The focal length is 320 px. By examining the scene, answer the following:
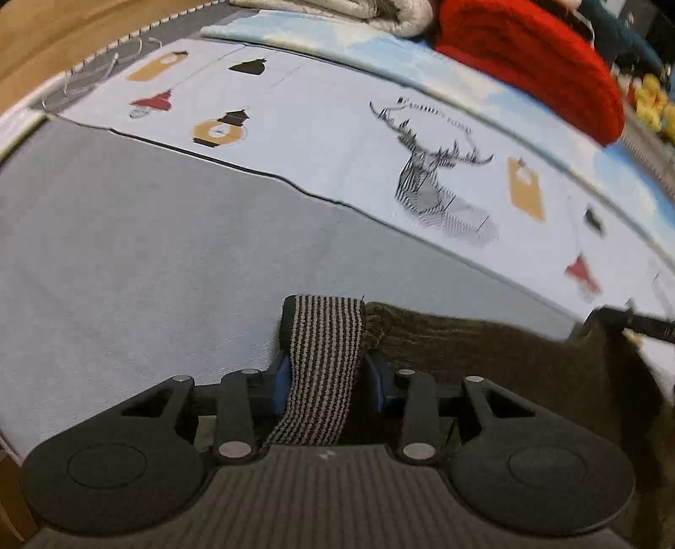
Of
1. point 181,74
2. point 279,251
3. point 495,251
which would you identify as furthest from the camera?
point 181,74

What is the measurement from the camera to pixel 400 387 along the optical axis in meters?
0.103

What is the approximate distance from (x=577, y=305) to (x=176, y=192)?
0.444 metres

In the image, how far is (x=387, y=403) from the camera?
9.7 cm

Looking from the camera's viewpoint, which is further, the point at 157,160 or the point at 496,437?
the point at 157,160

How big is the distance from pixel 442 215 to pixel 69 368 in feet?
1.187

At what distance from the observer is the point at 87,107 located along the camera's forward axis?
30.9 centimetres

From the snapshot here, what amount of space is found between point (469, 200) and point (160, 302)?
321mm

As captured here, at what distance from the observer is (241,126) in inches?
12.47

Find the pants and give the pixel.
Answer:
(484, 350)

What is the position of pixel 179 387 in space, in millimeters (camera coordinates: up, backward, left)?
(-32, -86, 47)

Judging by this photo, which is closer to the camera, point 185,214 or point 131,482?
point 131,482

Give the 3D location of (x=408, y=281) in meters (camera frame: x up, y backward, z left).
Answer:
(0.002, -0.255, -0.065)

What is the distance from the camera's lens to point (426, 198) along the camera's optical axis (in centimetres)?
30.7

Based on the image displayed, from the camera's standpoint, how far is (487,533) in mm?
35

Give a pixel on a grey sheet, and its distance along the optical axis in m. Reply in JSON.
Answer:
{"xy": [147, 236], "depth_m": 0.234}

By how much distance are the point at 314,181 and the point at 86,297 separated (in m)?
0.231

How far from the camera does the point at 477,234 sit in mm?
297

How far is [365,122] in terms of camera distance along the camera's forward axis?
0.356 meters
